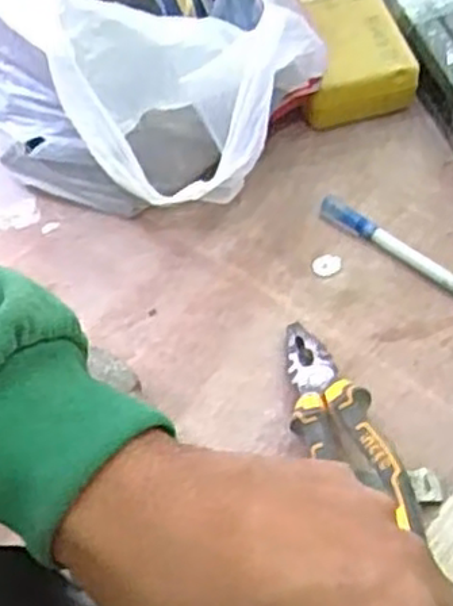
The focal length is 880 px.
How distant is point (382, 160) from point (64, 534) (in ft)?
1.750

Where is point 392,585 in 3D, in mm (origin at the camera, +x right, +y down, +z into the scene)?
(49, 83, 251)

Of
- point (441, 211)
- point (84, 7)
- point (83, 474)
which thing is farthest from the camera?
point (441, 211)

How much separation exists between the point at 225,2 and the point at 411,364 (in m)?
0.295

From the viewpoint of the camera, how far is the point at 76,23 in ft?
1.993

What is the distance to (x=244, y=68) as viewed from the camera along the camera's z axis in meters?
0.599

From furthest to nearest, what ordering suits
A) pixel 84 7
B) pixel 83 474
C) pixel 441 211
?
pixel 441 211 → pixel 84 7 → pixel 83 474

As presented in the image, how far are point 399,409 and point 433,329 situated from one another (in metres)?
0.072

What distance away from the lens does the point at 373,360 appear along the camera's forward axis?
616 millimetres

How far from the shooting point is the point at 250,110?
0.592 m

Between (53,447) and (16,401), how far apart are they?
0.020 metres

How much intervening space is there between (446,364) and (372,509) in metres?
0.356

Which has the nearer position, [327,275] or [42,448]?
[42,448]

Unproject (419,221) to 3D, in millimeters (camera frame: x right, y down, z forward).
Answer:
(149, -62, 688)

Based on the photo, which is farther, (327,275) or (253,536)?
(327,275)

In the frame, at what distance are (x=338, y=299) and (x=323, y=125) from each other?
157mm

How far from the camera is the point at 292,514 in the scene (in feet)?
0.847

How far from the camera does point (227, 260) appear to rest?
2.174ft

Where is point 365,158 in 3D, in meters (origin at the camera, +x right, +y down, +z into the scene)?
(0.112, -0.114, 0.720)

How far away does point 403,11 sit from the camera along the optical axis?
757 millimetres

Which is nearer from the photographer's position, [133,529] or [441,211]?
[133,529]

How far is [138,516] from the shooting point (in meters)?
0.246

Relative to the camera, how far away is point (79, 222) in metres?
0.679
